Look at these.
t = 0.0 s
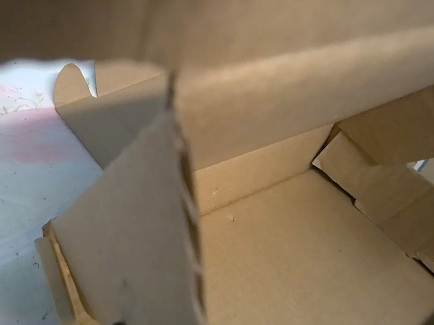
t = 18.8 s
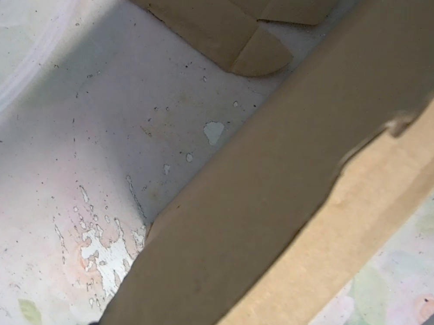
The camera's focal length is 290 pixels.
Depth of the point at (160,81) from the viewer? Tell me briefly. That's 27.7 cm.
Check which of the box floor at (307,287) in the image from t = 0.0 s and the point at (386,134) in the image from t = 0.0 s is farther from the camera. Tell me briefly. That's the point at (386,134) in the image from t = 0.0 s.
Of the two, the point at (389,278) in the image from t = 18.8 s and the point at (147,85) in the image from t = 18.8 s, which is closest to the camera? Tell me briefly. The point at (147,85) in the image from t = 18.8 s is in front.
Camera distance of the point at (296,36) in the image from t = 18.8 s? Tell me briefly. Somewhere near 30.7 cm.
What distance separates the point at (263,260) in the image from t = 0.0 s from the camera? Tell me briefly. I'd estimate 25.7 cm.
